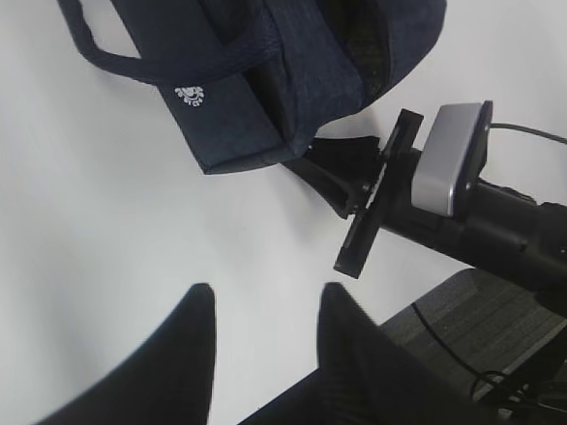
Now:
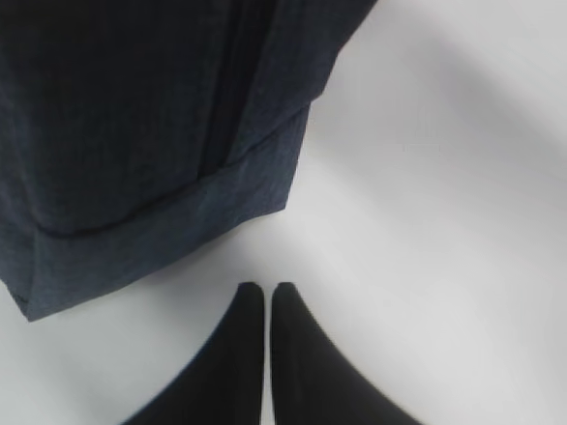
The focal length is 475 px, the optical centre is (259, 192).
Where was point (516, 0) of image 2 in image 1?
[427, 72]
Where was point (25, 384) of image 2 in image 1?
[166, 195]
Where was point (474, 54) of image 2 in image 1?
[395, 97]
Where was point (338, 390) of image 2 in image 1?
on the gripper
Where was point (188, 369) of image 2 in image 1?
on the gripper
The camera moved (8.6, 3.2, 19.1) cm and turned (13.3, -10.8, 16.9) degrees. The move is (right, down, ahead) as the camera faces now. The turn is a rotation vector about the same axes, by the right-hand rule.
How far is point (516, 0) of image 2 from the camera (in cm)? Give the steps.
In image 1: (427, 72)
Lens distortion: small
With the camera's turn undone = (427, 72) rotated by (-13.3, 10.8, -16.9) degrees = (496, 120)
Parallax in y = 120 - 0 = 120 px
Pixels from centre = 120 - 192 = -72 px
Depth = (focal length * move down - pixels from centre * move ahead) / parallax = (475 * 3.2 - (-72) * 19.1) / 120 = (1520 - (-1375.2)) / 120 = 2895.2 / 120 = 24.1 cm
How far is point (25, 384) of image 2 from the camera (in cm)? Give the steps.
In image 1: (166, 195)
Lens distortion: small
With the camera's turn undone = (166, 195) rotated by (-13.3, 10.8, -16.9) degrees = (276, 320)
Parallax in x = 276 - 25 = 251 px
Pixels from centre = 276 - 259 = 17 px
Depth = (focal length * move right - pixels from centre * move ahead) / parallax = (475 * 8.6 - 17 * 19.1) / 251 = (4085 - 324.7) / 251 = 3760.3 / 251 = 15.0 cm
